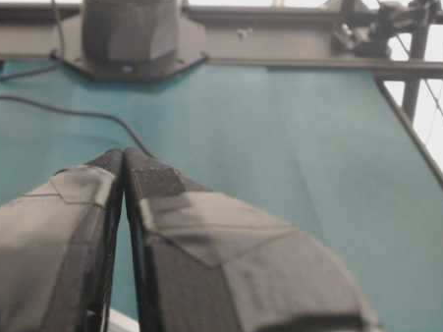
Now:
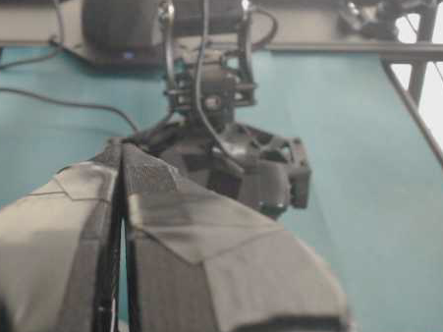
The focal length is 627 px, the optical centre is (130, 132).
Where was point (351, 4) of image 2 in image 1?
[344, 25]
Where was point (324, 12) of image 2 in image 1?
[318, 32]
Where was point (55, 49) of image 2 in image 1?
[55, 62]
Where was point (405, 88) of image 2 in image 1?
[398, 104]
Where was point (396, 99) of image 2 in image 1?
[390, 114]
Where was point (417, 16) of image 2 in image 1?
[409, 35]
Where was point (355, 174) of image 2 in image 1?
[349, 181]
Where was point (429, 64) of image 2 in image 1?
[421, 81]
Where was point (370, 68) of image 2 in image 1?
[364, 84]
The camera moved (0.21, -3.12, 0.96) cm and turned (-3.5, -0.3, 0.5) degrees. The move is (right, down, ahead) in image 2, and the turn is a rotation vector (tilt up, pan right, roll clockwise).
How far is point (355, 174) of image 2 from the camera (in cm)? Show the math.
Same point in image 1: (349, 181)
Lens distortion: small
Corrected for the turn = (349, 181) rotated by (3.5, 0.3, -0.5) degrees = (352, 141)
Shift in y = 141 − 174 = -33 px
Pixels from centre = 141 − 132 = 9 px
Depth = (focal length × move down − pixels from centre × move ahead) ÷ shift = (627 × (-3.12) − 9 × 0.96) ÷ (-33) = (-1956.24 − 8.64) ÷ (-33) = -1964.88 ÷ (-33) = 59.5 cm
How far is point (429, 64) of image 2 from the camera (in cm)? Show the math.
Same point in image 1: (421, 81)
Lens distortion: small
Corrected for the turn = (421, 81) rotated by (3.5, 0.3, -0.5) degrees = (426, 39)
Shift in y = 39 − 64 = -25 px
Pixels from centre = 39 − 132 = -93 px
Depth = (focal length × move down − pixels from centre × move ahead) ÷ shift = (627 × (-3.12) − (-93) × 0.96) ÷ (-25) = (-1956.24 − (-89.28)) ÷ (-25) = -1866.96 ÷ (-25) = 74.7 cm
